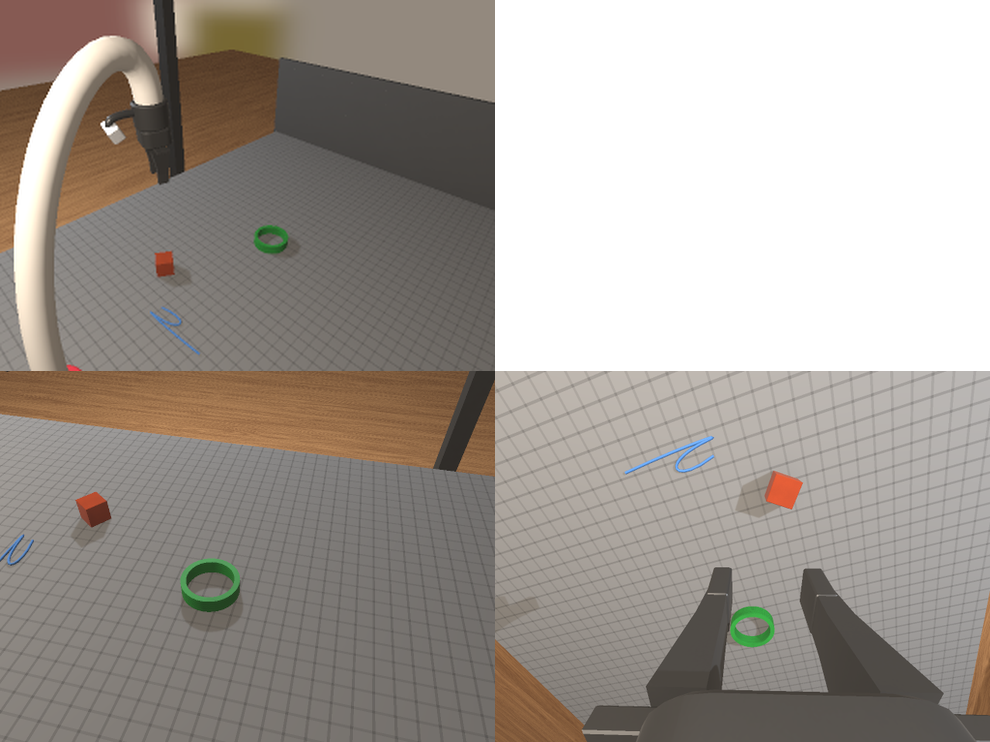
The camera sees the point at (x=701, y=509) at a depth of 40.2 cm.
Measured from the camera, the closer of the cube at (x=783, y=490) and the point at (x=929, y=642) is the cube at (x=783, y=490).
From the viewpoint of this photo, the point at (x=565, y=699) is 64.4 cm away.
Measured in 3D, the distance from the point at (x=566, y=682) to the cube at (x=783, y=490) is 72.6 cm.
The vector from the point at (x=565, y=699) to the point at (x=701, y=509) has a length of 67.6 cm.
